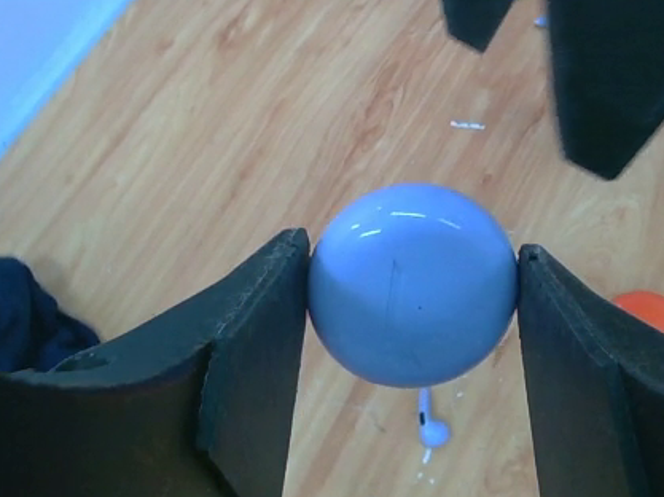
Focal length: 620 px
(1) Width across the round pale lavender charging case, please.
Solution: 45 mm
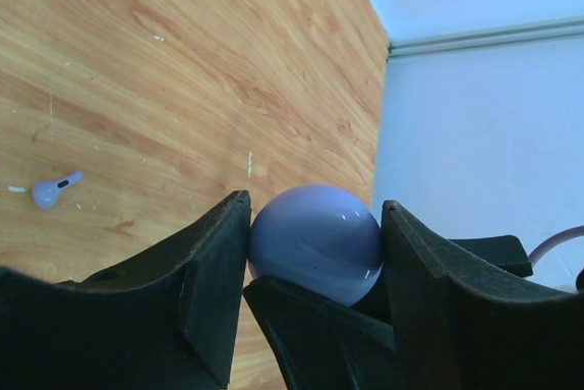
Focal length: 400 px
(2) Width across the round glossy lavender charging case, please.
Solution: 46 mm
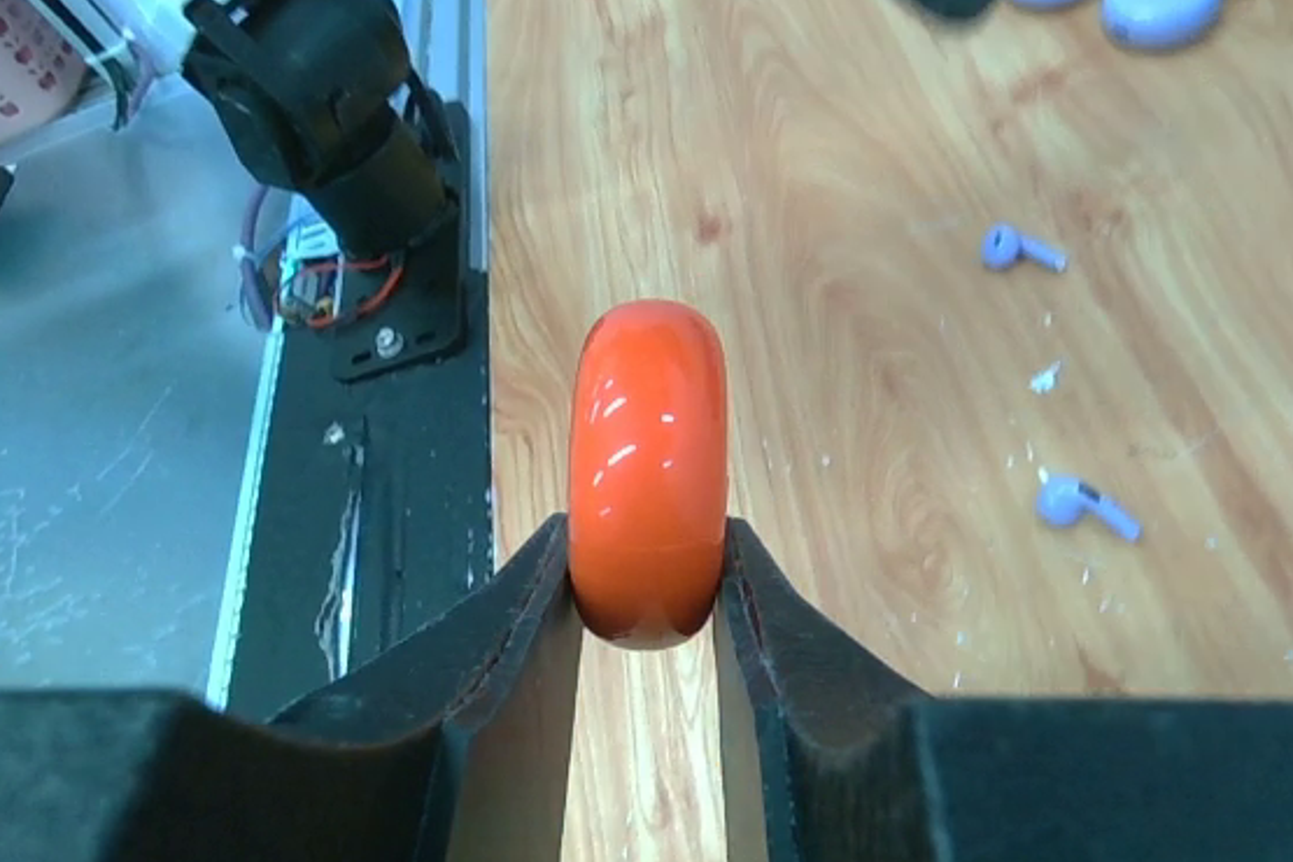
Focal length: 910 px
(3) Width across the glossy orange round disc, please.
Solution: 20 mm
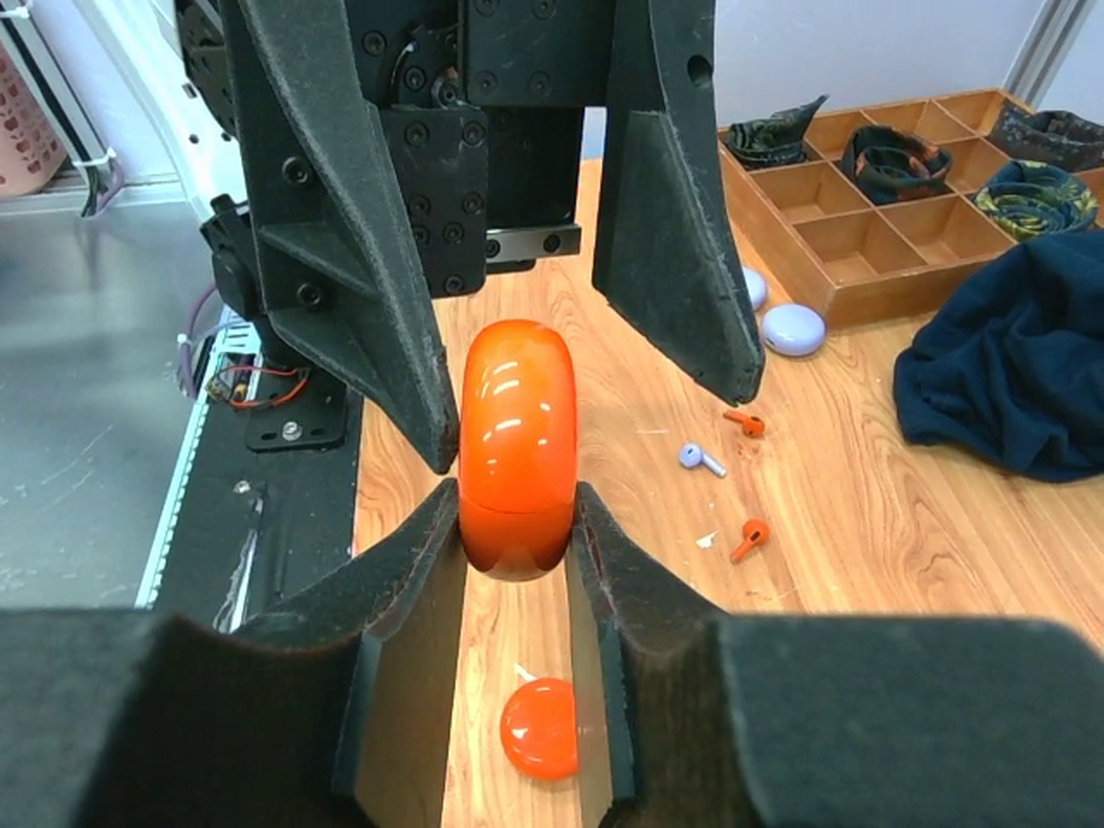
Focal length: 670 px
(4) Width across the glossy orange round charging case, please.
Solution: 20 mm
